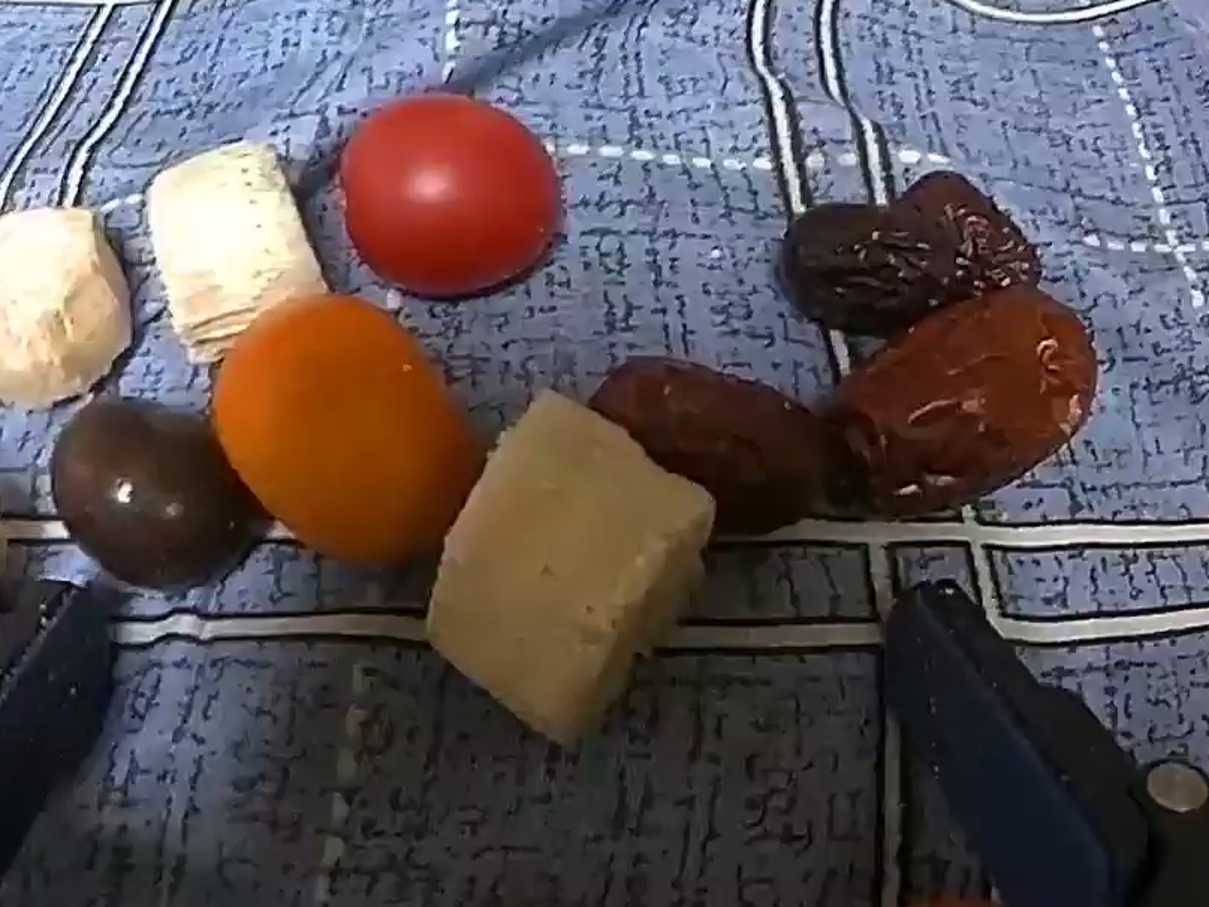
### To crop the tomato located at (451, 196) out of the photo while keeping the dark round fruit located at (144, 491), which edge should you trim from: bottom or top?
Top

### Which of the dark round fruit located at (144, 491) or the tomato located at (451, 196) would a right-to-left scan of the image pass over first?
The tomato

### If objects were handed over in order from the top of the image to the bottom, which of the tomato located at (451, 196) or the dark round fruit located at (144, 491) would be handed over last?
The dark round fruit

### If the arm must stay on the far side of the tomato located at (451, 196) from the dark round fruit located at (144, 491), which side of the tomato located at (451, 196) should it be on, left or right?
Right

